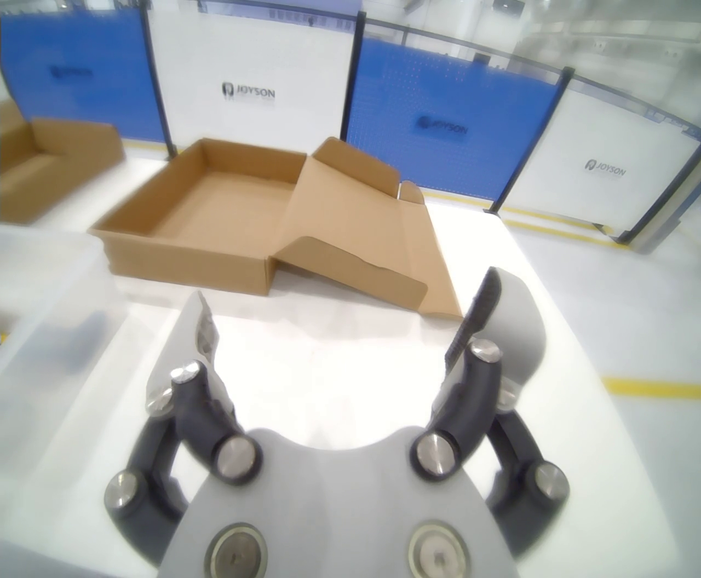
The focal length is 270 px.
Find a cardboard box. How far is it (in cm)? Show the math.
Location: (225, 211)
Opposite edges: (132, 196), (433, 233)
Span in pixels = sqrt((433 - 132)^2 + (233 - 196)^2) = 303 px
Real span: about 48.9 cm
Depth = focal length * real span / span in pixels = 270 * 48.9 / 303 = 43.6 cm
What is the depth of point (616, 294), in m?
1.934
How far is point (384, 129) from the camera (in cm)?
207.8
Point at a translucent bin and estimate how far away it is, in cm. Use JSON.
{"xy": [62, 304], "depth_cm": 19.9}
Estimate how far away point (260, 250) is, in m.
0.400
